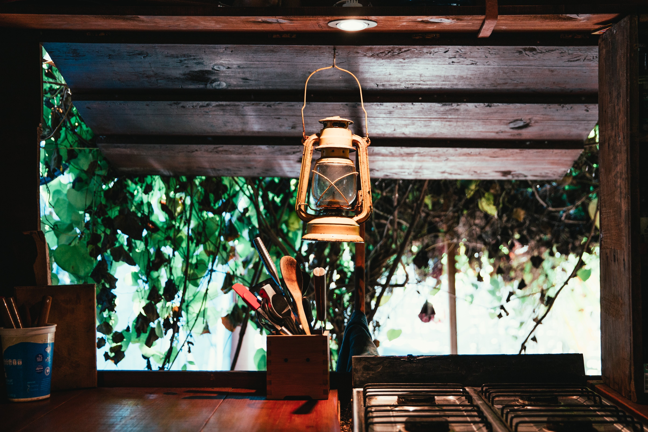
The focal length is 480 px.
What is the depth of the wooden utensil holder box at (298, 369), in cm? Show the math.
Edges: (325, 331), (324, 399)
True size ≈ 17.7 cm
Size in pixels = √((325 - 324)² + (399 - 331)²) = 68 px
Depth = focal length · true size / size in pixels = 480 · 17.7 / 68 = 124.9 cm
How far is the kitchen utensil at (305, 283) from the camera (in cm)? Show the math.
Edges: (302, 270), (302, 296)
True size ≈ 7.3 cm
Size in pixels = 296 - 270 = 26 px
Depth = focal length · true size / size in pixels = 480 · 7.3 / 26 = 134.8 cm
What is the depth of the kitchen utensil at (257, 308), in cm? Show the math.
Edges: (235, 283), (284, 335)
True size ≈ 19.0 cm
Size in pixels = √((284 - 235)² + (335 - 283)²) = 71 px
Depth = focal length · true size / size in pixels = 480 · 19.0 / 71 = 128.5 cm
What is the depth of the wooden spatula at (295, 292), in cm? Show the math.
Edges: (286, 255), (306, 334)
True size ≈ 22.8 cm
Size in pixels = √((306 - 286)² + (334 - 255)²) = 81 px
Depth = focal length · true size / size in pixels = 480 · 22.8 / 81 = 135.1 cm
